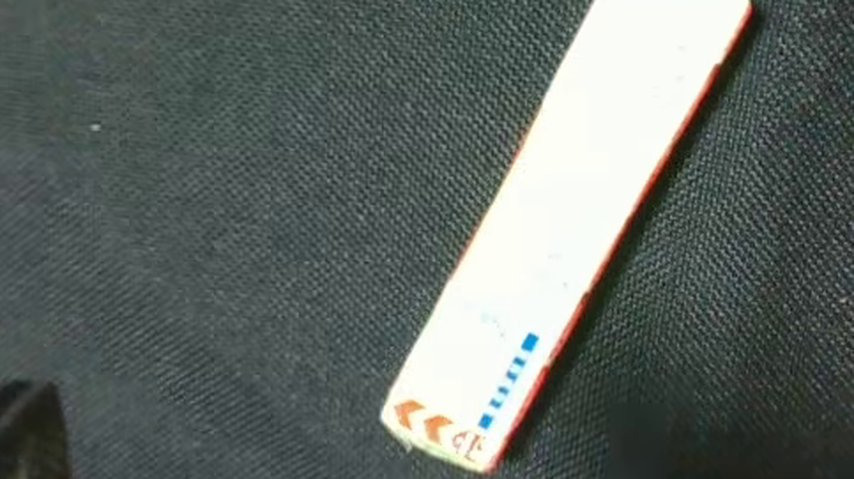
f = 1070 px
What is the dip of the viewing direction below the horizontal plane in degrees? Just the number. 73
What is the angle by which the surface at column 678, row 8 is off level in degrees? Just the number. 1
